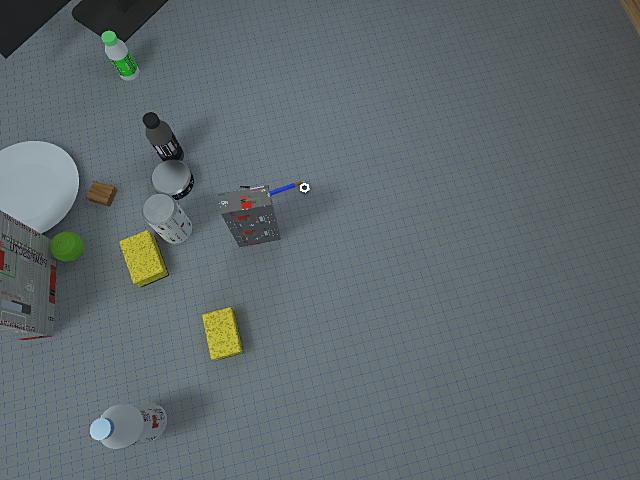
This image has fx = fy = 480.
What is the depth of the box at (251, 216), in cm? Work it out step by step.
True span ≈ 8.9 cm
Edge pixels: (225, 221), (274, 212)
Span in the image = sqrt((274 - 225)^2 + (221 - 212)^2) = 50 px
Distance from the camera = focal length * true span / span in the image = 480 * 8.9 / 50 = 85.4 cm
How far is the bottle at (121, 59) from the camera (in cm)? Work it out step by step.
True span ≈ 11.5 cm
Edge pixels: (105, 32), (133, 78)
Span in the image = sqrt((133 - 105)^2 + (78 - 32)^2) = 54 px
Distance from the camera = focal length * true span / span in the image = 480 * 11.5 / 54 = 102.2 cm
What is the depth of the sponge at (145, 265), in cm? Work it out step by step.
True span ≈ 10.2 cm
Edge pixels: (135, 235), (152, 282)
Span in the image = sqrt((152 - 135)^2 + (282 - 235)^2) = 50 px
Distance from the camera = focal length * true span / span in the image = 480 * 10.2 / 50 = 97.9 cm
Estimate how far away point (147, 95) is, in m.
1.113
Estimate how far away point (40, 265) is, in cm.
92.6
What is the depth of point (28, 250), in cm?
89.2
